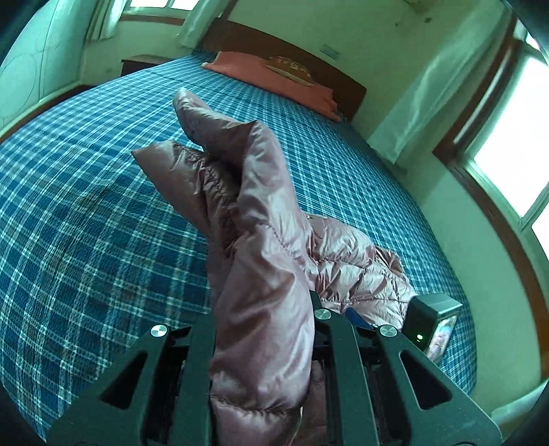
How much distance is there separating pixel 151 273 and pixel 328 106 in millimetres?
1486

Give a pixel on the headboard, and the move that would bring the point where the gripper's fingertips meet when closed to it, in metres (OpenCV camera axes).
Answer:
[275,45], offset (0.001, -1.395, 1.042)

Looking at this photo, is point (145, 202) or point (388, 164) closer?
point (145, 202)

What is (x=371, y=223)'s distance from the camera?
49.9cm

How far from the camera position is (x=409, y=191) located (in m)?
0.991

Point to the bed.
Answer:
(86,213)

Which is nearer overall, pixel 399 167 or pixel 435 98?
pixel 435 98

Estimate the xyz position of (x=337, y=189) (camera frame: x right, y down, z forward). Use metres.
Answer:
(0.168, -0.095, 0.544)

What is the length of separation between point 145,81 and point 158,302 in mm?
720

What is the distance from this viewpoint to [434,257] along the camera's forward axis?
23.99 inches

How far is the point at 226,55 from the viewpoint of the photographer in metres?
1.031

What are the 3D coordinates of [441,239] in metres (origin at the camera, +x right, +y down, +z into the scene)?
(0.779, 0.068, 0.763)

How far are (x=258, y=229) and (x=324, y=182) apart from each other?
0.476m

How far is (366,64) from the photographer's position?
4.400 feet

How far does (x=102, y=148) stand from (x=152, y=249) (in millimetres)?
217

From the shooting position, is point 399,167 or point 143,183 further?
point 399,167

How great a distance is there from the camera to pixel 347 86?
1486 millimetres

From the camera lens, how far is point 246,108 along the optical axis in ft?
2.189

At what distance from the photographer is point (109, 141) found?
0.863 ft
